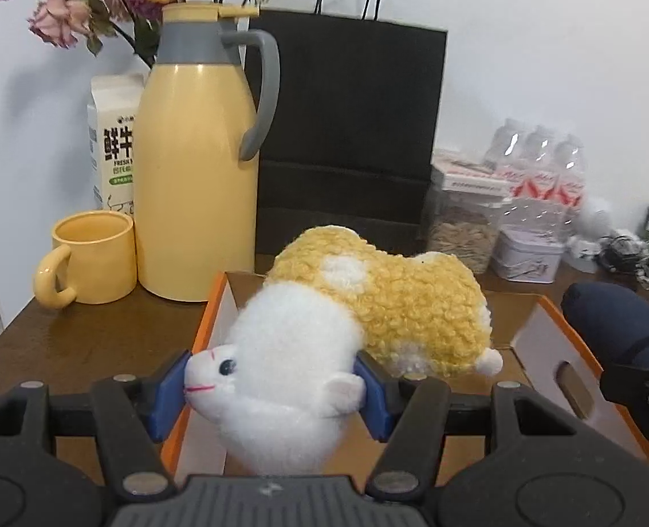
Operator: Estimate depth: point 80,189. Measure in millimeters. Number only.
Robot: 649
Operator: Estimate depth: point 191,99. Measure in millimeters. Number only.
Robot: 369
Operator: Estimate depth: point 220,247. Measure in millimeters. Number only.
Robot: 438
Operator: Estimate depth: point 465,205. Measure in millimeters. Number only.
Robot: 553
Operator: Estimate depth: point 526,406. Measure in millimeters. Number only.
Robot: 90
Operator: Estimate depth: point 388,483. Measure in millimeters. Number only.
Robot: 62
